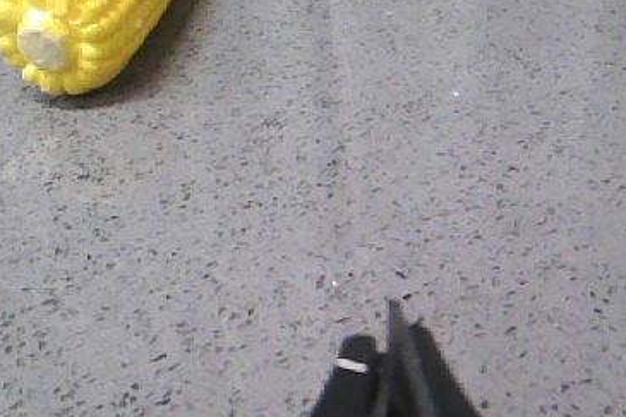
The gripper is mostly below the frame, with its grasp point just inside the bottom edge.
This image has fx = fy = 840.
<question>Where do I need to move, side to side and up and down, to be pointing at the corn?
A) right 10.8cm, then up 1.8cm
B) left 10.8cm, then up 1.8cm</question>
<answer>B</answer>
